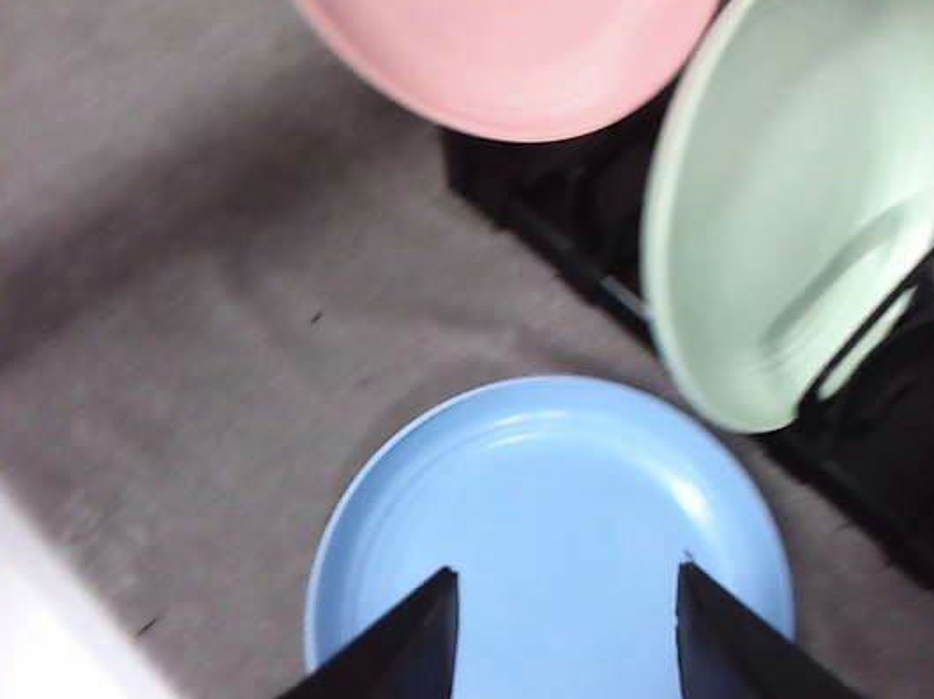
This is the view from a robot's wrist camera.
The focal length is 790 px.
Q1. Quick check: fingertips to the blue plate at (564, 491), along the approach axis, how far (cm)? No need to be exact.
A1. 22 cm

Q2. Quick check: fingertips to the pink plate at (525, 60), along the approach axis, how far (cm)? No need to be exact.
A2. 25 cm

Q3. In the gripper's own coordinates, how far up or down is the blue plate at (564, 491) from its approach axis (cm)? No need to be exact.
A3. Down 10 cm

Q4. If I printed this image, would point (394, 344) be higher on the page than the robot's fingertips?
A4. Yes

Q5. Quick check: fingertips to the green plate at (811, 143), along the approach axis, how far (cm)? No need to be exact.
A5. 26 cm

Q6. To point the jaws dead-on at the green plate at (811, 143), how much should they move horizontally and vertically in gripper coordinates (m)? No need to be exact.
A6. Right 0.11 m, up 0.05 m

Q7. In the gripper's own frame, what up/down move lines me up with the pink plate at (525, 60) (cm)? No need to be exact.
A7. Up 8 cm

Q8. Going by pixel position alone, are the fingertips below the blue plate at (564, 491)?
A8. Yes

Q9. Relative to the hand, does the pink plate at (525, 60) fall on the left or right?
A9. Left

